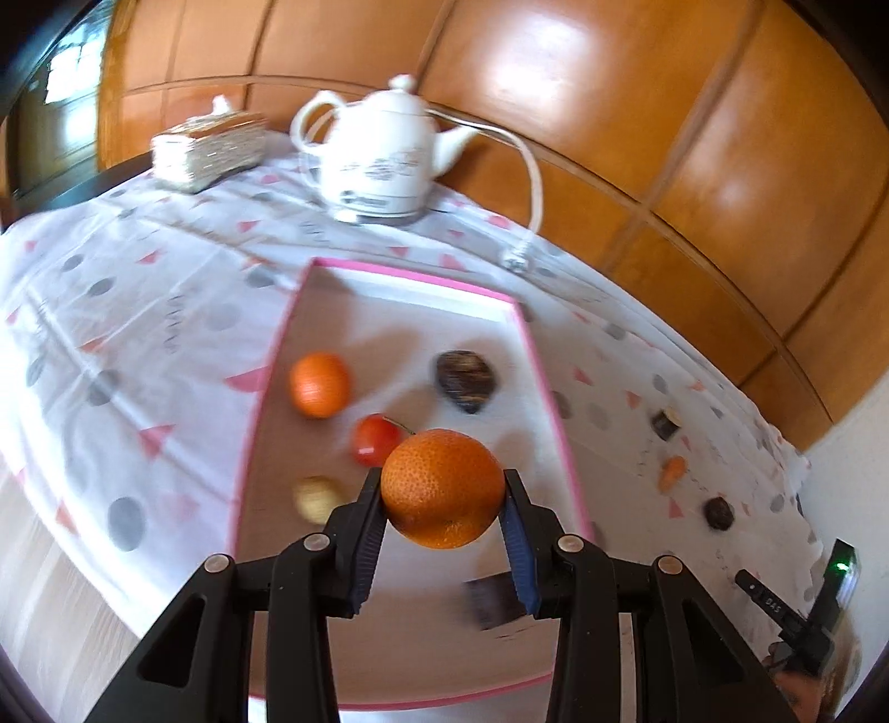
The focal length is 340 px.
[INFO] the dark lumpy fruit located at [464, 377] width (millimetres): 46
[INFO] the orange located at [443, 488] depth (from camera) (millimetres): 91
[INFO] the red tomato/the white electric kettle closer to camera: red tomato
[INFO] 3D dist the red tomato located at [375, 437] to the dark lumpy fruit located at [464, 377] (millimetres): 79
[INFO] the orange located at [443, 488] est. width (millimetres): 37
